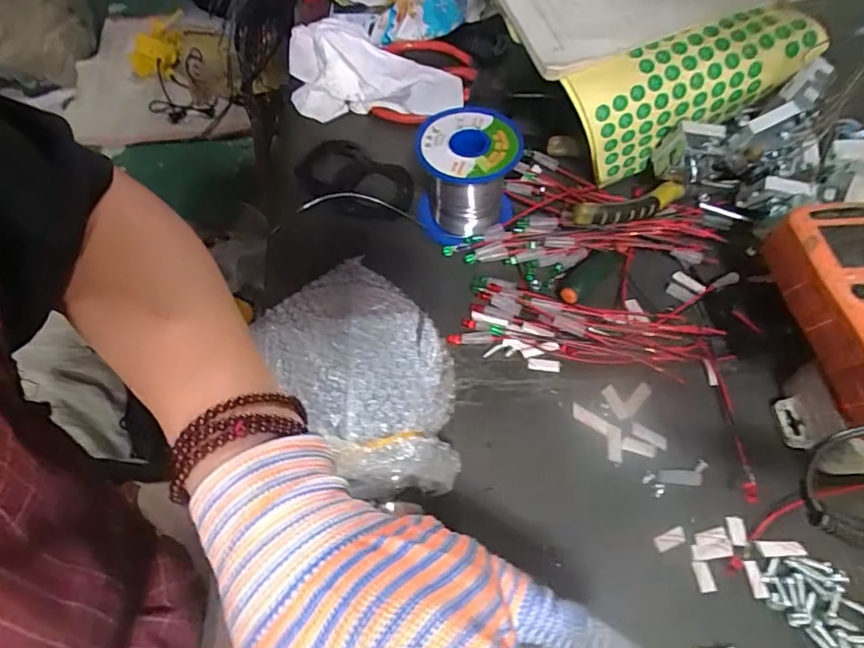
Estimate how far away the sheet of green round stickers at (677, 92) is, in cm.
35.4
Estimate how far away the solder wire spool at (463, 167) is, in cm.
34.7
